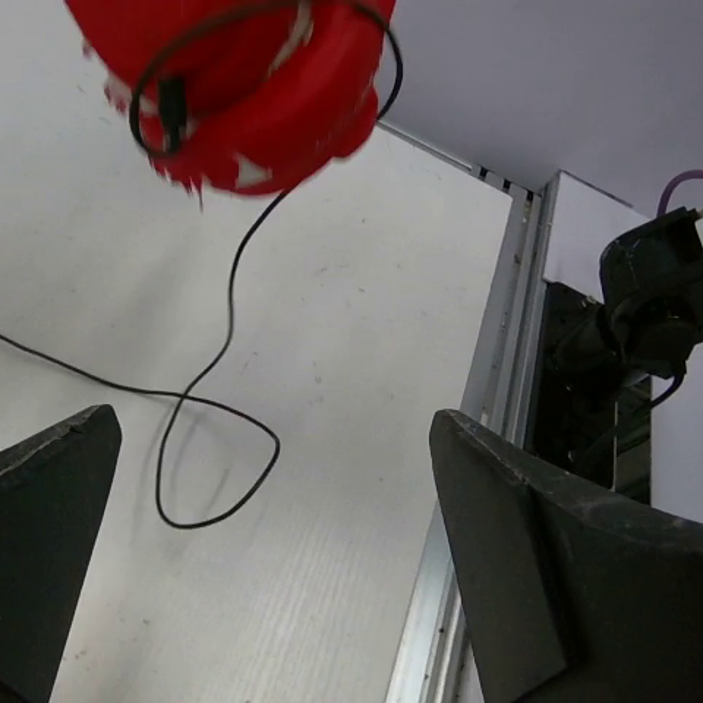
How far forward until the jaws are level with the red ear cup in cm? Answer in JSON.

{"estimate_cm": 8.8}

